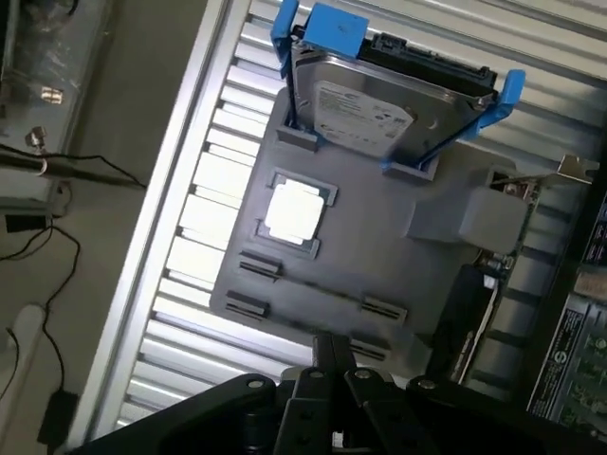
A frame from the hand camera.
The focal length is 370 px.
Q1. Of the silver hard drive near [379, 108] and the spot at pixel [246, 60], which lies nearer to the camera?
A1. The silver hard drive near [379, 108].

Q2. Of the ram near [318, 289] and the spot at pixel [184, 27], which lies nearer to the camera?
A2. The ram near [318, 289].

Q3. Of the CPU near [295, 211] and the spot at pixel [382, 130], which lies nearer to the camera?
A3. The spot at pixel [382, 130].

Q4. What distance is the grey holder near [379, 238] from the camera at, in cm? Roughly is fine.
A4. ~32 centimeters.

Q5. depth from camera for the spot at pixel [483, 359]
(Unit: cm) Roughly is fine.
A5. ~33 centimeters.

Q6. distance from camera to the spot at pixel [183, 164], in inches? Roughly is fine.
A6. ~13 inches.

